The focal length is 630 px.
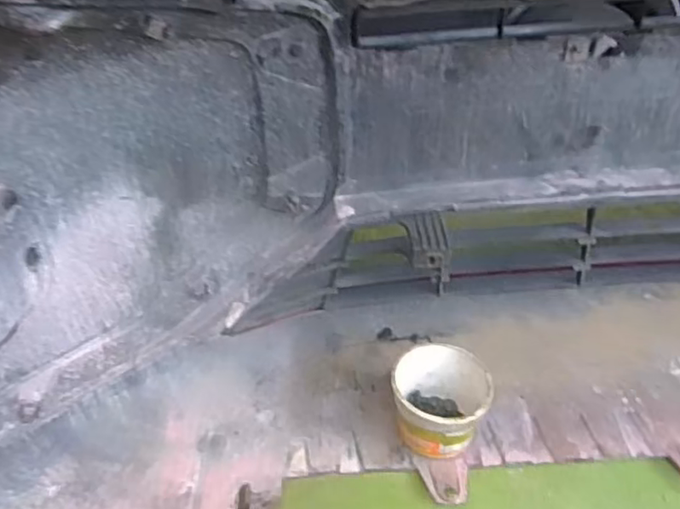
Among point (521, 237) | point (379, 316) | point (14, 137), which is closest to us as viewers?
point (14, 137)

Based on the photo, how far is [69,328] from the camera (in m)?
0.591

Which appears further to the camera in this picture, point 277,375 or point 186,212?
point 277,375

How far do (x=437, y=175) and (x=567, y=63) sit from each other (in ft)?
0.540

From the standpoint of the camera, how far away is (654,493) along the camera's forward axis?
615 mm

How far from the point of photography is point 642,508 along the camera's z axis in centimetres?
60.5

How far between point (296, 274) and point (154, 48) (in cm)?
24.9

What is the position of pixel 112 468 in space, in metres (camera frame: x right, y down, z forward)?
(-0.233, 0.219, 0.648)

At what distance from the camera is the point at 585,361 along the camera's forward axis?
2.361 feet

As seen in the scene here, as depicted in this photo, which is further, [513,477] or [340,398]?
[340,398]

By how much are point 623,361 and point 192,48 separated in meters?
0.567

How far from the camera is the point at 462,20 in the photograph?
22.23 inches

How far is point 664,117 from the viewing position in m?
0.666

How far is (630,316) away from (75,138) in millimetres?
642

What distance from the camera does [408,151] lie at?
0.651m

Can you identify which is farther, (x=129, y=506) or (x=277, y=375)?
(x=277, y=375)

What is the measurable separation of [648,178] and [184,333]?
508 millimetres

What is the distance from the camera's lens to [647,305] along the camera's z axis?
2.547 ft

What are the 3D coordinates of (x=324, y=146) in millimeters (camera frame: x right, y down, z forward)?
(-16, -108, 635)

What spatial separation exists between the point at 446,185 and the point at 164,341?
33.2 centimetres

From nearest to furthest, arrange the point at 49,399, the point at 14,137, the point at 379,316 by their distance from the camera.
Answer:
the point at 14,137 → the point at 49,399 → the point at 379,316

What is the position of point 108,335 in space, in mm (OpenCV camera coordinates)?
(-226, 79, 618)

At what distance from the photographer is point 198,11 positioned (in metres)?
0.460
